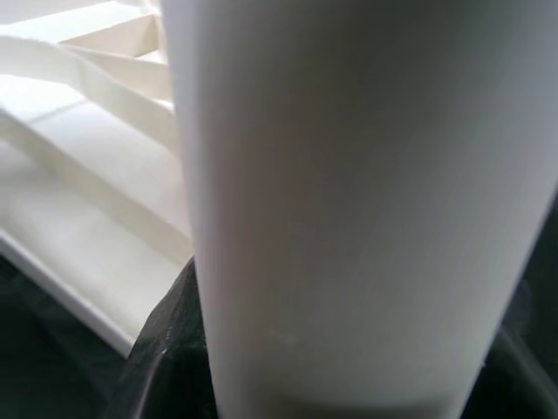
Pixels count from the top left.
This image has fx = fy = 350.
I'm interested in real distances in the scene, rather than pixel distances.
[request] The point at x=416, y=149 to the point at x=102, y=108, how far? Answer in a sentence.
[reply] The 3D distance between the point at x=416, y=149 and the point at x=102, y=108 comes to 27.3 centimeters.
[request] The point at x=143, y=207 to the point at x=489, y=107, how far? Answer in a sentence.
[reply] The 3D distance between the point at x=143, y=207 and the point at x=489, y=107 comes to 19.9 centimeters.
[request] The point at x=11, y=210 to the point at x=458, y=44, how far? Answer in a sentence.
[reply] The 3D distance between the point at x=11, y=210 and the point at x=458, y=44 comes to 22.0 centimeters.
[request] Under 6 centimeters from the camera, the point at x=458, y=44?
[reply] yes
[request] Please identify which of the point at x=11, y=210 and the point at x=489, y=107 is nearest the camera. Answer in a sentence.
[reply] In this photo, of the point at x=11, y=210 and the point at x=489, y=107, the one closer to the camera is the point at x=489, y=107.
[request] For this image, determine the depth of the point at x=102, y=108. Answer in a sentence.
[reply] In this image, the depth of the point at x=102, y=108 is roughly 26.2 centimeters.
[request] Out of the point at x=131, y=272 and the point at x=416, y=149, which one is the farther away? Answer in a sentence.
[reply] Of the point at x=131, y=272 and the point at x=416, y=149, the one sitting further away is the point at x=131, y=272.
